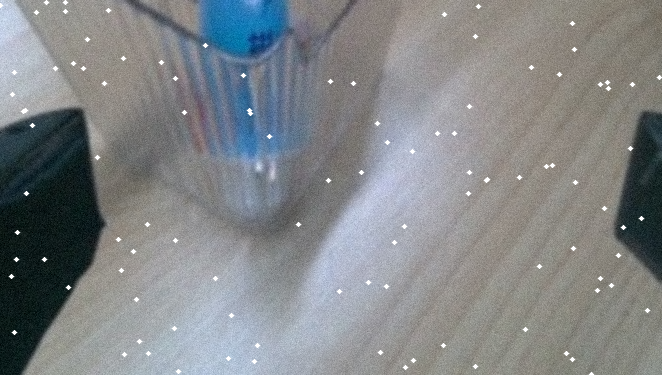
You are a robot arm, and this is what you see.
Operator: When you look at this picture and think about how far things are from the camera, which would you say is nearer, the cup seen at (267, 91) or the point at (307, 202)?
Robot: cup seen at (267, 91)
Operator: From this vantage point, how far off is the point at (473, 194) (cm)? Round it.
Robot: 23
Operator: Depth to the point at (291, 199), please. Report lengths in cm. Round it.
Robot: 21
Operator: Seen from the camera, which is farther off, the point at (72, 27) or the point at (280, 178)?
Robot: point at (280, 178)
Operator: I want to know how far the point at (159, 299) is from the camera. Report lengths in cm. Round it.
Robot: 20
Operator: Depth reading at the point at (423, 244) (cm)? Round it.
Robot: 22
